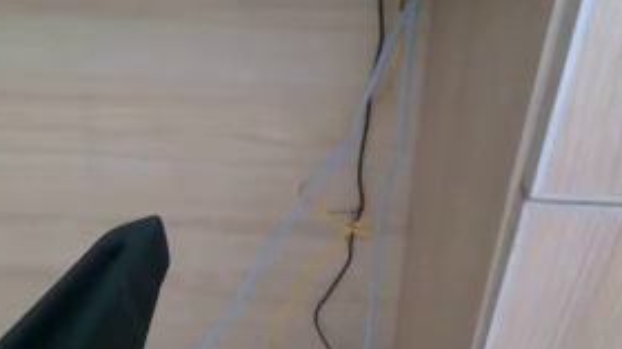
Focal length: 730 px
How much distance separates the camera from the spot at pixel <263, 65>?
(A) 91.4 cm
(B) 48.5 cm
(A) 91.4 cm
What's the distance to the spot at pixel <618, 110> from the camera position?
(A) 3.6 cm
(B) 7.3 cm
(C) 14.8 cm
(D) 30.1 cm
(D) 30.1 cm
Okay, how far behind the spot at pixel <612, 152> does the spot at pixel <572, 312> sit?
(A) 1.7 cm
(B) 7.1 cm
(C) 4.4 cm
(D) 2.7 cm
(B) 7.1 cm
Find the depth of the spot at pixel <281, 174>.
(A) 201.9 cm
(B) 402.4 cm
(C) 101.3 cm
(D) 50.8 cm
(C) 101.3 cm
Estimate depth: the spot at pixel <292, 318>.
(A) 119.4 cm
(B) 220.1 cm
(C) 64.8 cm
(A) 119.4 cm
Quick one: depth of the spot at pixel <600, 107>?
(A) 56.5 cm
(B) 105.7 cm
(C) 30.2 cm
(C) 30.2 cm
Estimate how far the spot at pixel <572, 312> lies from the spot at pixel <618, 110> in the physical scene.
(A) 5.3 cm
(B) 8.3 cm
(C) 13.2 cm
(C) 13.2 cm
